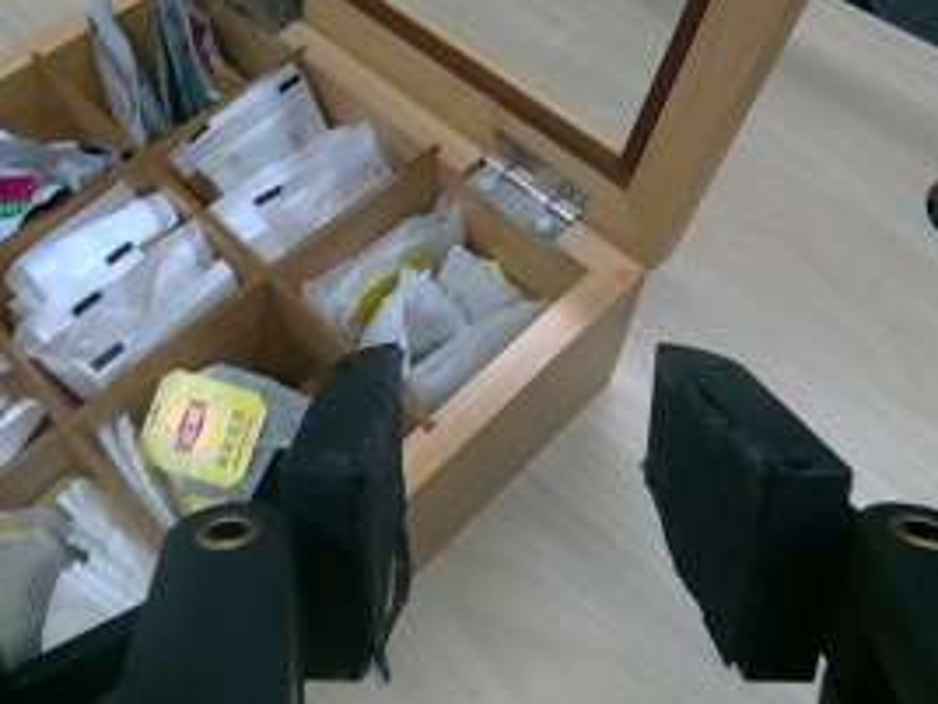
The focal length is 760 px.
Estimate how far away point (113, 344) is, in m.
0.211
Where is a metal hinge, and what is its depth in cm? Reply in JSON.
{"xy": [530, 190], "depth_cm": 24.0}
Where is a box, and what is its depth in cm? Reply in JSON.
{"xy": [579, 204], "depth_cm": 23.3}
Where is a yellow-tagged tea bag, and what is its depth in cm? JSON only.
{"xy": [208, 415], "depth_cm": 21.6}
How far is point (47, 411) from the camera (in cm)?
20.6
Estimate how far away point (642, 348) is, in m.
0.297
